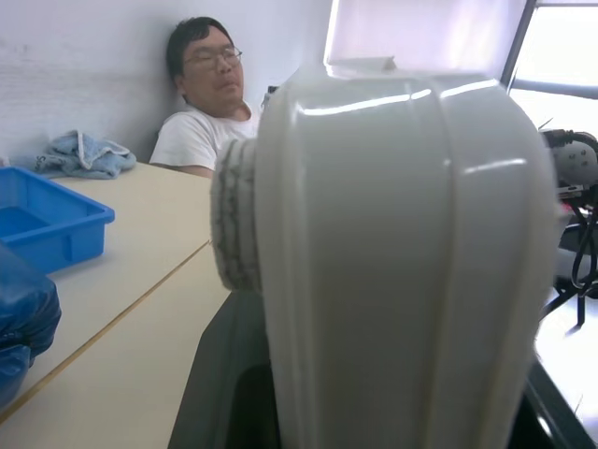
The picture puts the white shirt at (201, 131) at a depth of 1.015 m.
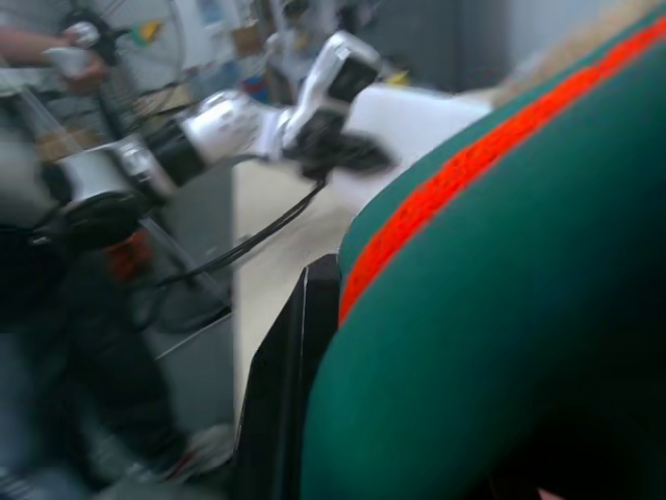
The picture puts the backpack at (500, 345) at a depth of 0.056 m.
